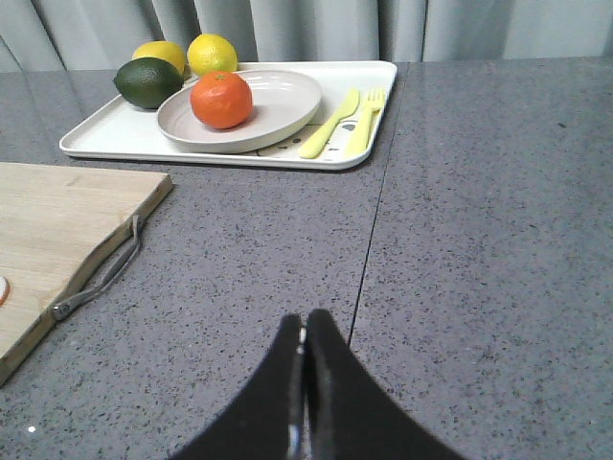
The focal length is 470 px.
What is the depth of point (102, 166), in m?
0.541
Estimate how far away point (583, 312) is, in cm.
30.6
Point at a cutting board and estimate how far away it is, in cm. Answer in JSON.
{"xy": [64, 215], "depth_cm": 44.1}
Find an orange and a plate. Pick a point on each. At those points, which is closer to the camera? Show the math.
Orange: at (220, 98), depth ≈ 53.2 cm
Plate: at (285, 96), depth ≈ 61.7 cm
Compare the depths: 53.2 < 61.7
Closer to the camera: orange
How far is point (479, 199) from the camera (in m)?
0.411
